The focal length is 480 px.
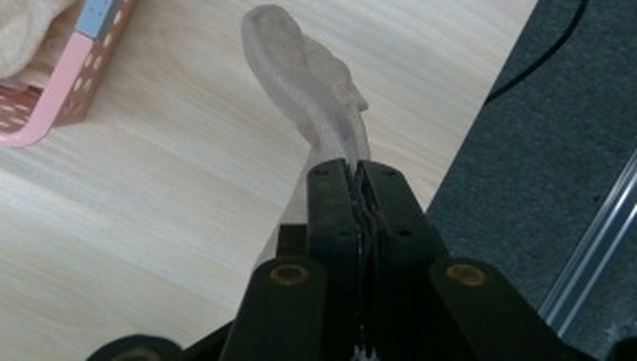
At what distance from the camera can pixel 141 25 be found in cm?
30.3

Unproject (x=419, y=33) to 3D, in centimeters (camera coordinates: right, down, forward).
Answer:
(6.8, -10.0, 32.3)

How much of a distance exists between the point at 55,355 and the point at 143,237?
105 mm

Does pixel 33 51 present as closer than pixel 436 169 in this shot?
Yes

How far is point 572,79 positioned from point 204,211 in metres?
0.948

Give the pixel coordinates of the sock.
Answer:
(307, 88)

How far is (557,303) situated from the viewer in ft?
3.542

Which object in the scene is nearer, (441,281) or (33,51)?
(441,281)

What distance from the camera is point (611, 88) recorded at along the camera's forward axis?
1.020 m

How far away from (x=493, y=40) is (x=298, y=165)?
0.525ft

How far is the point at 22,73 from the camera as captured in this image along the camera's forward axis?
0.906 ft

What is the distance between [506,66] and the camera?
991mm

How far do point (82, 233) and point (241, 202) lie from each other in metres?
0.109

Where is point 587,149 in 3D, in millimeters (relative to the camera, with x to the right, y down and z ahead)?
(582, -67, 1034)

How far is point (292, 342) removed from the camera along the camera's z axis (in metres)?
0.058

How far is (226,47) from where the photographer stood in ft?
1.018

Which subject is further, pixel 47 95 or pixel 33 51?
pixel 33 51

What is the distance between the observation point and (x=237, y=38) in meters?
0.310
